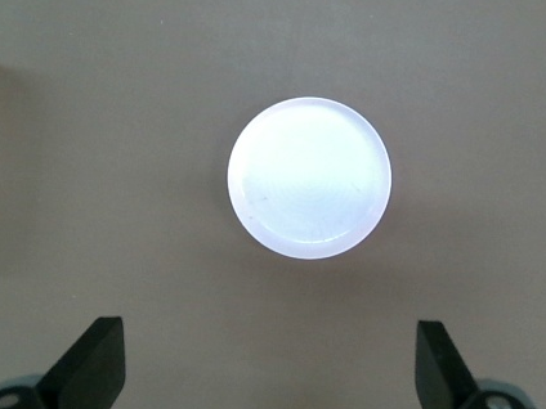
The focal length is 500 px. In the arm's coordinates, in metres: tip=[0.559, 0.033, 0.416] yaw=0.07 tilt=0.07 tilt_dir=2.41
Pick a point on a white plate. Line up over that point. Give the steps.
White plate: at (308, 178)
Going straight down, the gripper lands at: (312, 179)
Error right in the picture ≈ -0.005 m
Error up in the picture ≈ 0.001 m
Picture right, in the arm's axes = (cos(yaw), sin(yaw)) = (cos(0.07), sin(0.07)) = (0.998, 0.070)
Picture up, in the arm's axes = (-sin(yaw), cos(yaw)) = (-0.070, 0.998)
Move = error right * picture right + error up * picture up = -0.005 * (0.998, 0.070) + 0.001 * (-0.070, 0.998) = (-0.005, 0.001) m
Target = tip + move = (0.559, 0.033) + (-0.005, 0.001) = (0.554, 0.034) m
Length of the move = sqrt((-0.005)^2 + 0.001^2) = 0.005 m
Lined up before moving (within 0.02 m)? 0.005 < 0.02, so yes
